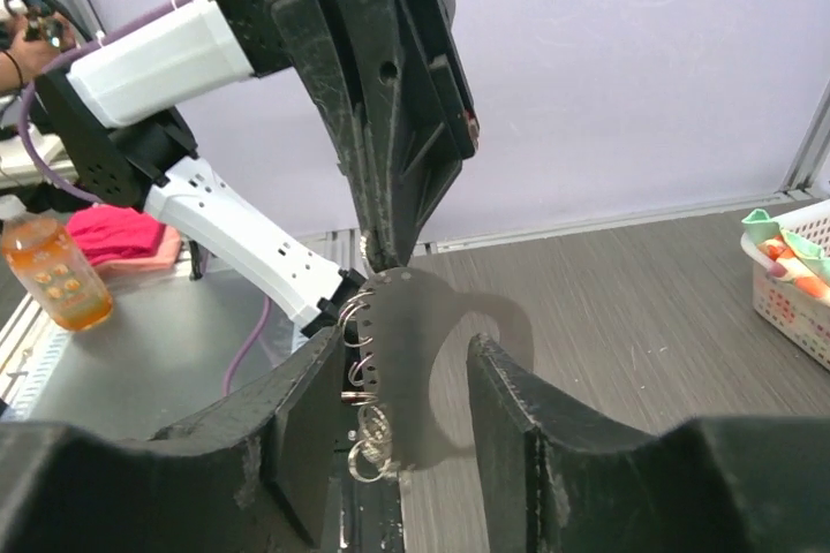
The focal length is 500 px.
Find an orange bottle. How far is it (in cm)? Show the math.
Location: (51, 267)
Edges: (0, 197), (93, 325)
Size in pixels = sqrt((93 - 0)^2 + (325 - 197)^2) = 158 px
Physical size: about 20.4 cm
Depth = focal length * physical size / size in pixels = 500 * 20.4 / 158 = 64.6 cm
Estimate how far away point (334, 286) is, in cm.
50.9
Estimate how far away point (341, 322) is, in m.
0.470
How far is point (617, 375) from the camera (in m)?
0.577
